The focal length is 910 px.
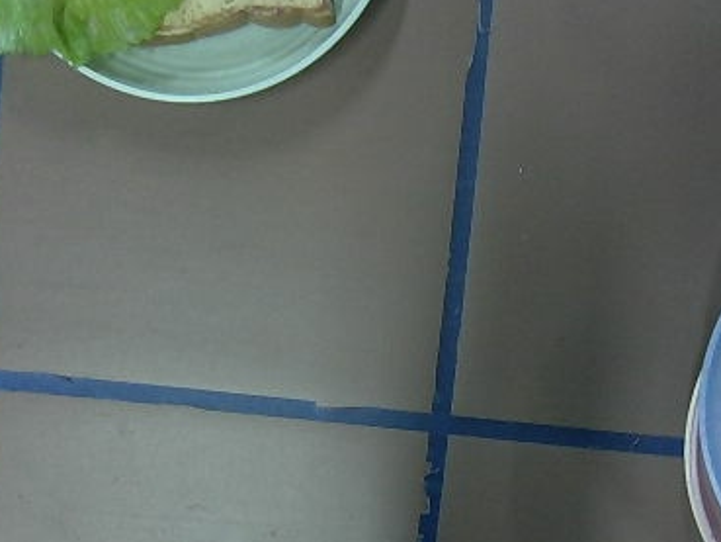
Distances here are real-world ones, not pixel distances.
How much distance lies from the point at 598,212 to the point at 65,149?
0.890 feet

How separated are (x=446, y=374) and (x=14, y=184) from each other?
0.239m

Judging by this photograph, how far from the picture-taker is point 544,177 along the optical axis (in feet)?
1.514

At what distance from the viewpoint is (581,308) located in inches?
18.09

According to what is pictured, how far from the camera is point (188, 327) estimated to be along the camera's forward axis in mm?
463

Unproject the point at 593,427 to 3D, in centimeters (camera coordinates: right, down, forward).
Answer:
(11.9, 8.0, 45.8)

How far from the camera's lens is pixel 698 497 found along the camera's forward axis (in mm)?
430

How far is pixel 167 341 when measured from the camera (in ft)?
1.518

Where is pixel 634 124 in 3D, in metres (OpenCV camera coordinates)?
(0.138, -0.074, 0.461)

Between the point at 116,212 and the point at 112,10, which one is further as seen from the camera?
the point at 116,212

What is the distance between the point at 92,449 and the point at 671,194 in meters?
0.322

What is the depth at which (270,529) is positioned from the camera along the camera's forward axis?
0.459 meters

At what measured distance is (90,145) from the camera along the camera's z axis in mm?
466

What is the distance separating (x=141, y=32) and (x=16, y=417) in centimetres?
20.2

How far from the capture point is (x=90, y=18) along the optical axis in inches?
17.20

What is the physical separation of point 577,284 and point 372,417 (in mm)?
125

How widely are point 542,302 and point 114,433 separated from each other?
0.229 meters

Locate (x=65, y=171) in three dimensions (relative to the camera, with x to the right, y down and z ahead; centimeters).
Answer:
(-14.9, -5.0, 46.6)

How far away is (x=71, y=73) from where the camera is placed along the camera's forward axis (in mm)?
467
